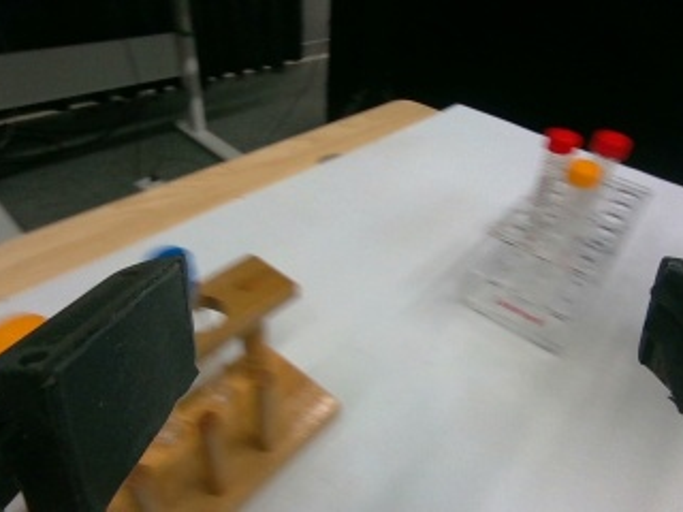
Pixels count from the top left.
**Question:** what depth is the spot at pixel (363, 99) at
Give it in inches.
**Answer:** 62.8 in

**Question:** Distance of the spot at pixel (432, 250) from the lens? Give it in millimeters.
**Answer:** 404 mm

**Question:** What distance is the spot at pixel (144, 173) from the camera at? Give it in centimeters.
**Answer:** 164.2 cm

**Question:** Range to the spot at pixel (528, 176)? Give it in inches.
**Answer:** 20.7 in

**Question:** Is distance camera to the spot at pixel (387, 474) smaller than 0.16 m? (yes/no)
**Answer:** no

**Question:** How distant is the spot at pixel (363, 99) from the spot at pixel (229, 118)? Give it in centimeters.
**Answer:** 72.6 cm

